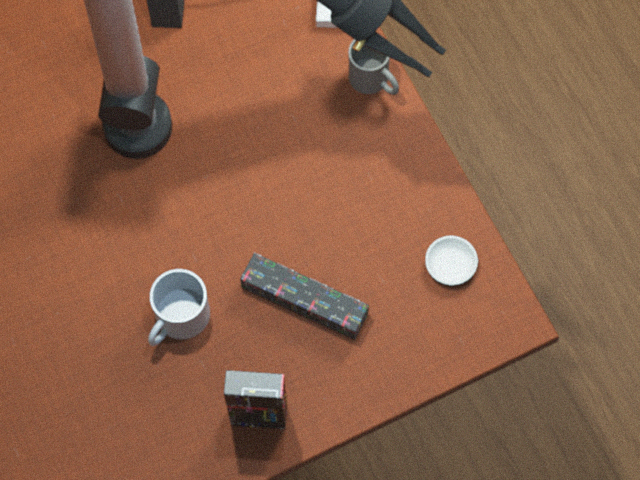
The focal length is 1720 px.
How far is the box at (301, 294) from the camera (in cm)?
267.3
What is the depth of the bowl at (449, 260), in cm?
271.8
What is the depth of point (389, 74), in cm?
275.3
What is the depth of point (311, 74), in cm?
283.8
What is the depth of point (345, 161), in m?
2.781
